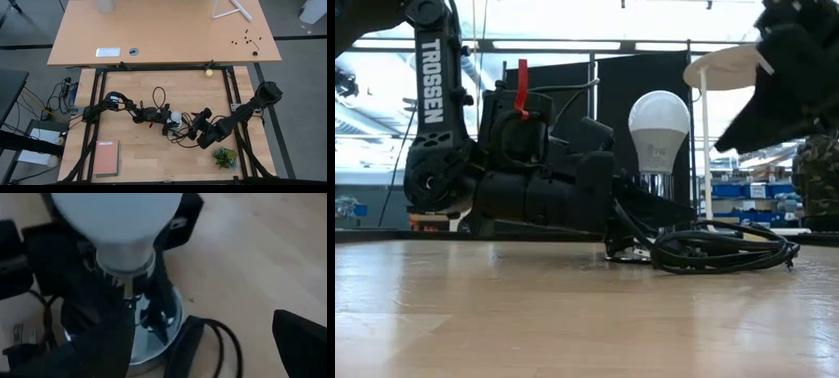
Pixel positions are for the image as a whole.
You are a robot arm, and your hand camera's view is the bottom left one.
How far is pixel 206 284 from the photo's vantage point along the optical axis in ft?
0.87

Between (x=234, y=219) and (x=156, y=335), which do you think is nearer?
(x=156, y=335)

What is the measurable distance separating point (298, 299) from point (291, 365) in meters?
0.20

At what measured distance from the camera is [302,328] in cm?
8.0

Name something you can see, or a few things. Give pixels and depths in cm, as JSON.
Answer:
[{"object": "round silver disc", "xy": [164, 341], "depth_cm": 20.3}]

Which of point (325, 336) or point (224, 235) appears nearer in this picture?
point (325, 336)

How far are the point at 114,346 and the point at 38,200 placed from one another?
0.30 m

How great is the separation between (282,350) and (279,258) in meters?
0.23

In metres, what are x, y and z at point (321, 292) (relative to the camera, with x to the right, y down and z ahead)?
(0.171, 0.008, 0.268)

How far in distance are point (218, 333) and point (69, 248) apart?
143 mm

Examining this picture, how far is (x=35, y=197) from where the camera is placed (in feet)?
1.06

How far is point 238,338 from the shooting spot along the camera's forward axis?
23.2 cm

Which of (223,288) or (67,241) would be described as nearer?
(67,241)

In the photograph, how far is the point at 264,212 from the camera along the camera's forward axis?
344 millimetres

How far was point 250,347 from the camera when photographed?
227 mm

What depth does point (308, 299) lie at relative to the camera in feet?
0.86

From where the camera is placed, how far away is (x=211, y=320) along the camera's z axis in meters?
0.23

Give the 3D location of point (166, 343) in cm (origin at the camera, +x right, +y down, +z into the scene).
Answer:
(0.3, 4.5, 20.4)
